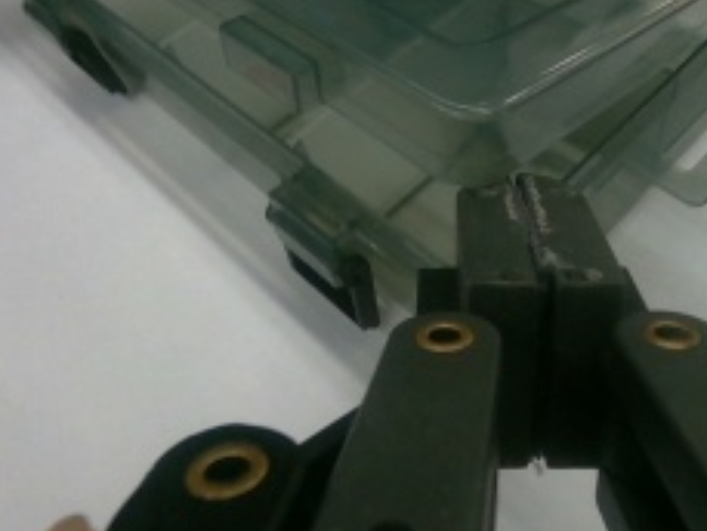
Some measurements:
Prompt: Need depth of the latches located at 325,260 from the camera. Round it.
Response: Approximately 5 in.

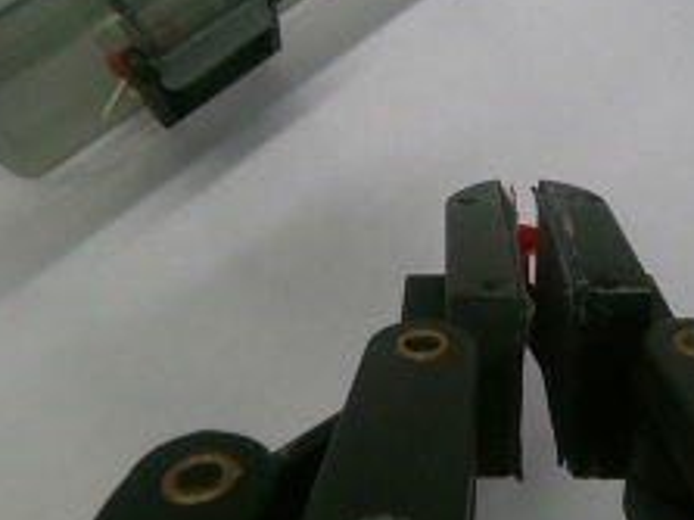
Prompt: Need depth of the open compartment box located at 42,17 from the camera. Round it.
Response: Approximately 4 in.

